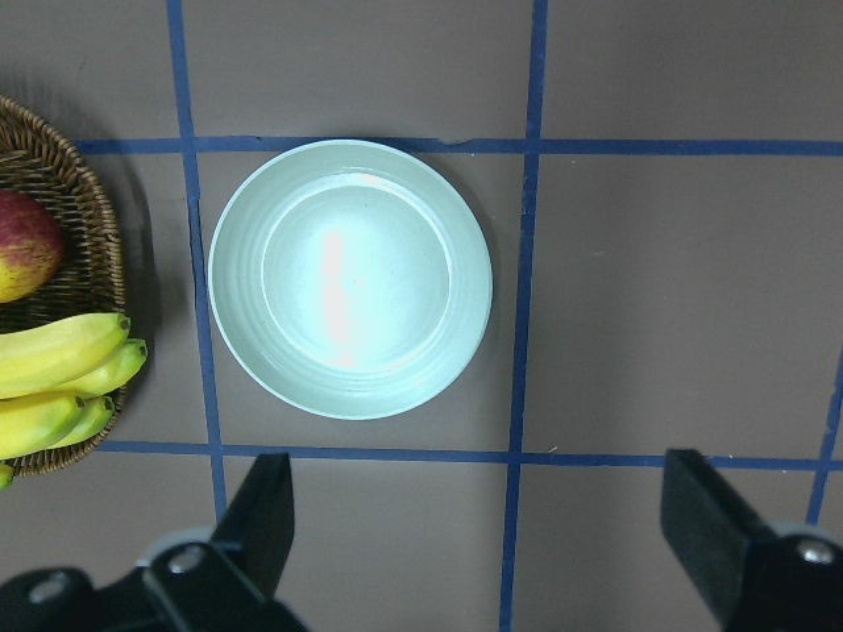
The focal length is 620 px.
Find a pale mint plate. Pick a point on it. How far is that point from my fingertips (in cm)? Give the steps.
Where the fingertips would meet: pixel (476, 463), depth ≈ 15.9 cm
Pale mint plate: pixel (349, 270), depth ≈ 44.1 cm
Ahead = object depth − fingertip depth = 44.1 − 15.9 = 28.2 cm
Right of the fingertips ≈ -7.0 cm
Down from the fingertips ≈ -7.0 cm
Total distance = √(ahead² + right² + down²) = √(28.2² + (-7.0)² + (-7.0)²) = 29.9 cm
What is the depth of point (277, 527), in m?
0.13
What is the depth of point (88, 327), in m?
0.37
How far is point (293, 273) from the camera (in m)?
0.44
